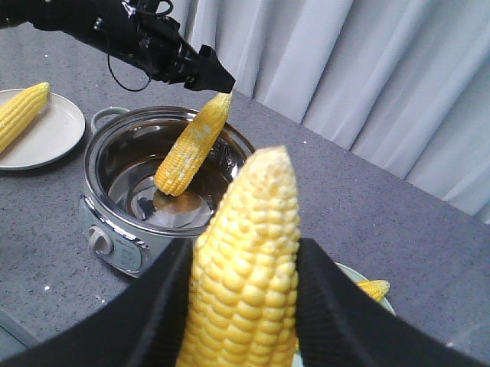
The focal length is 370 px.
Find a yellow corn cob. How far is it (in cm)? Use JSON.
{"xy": [243, 275], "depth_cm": 10.4}
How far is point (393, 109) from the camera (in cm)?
75.5
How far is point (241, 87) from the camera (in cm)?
88.5
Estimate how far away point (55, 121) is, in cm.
68.4
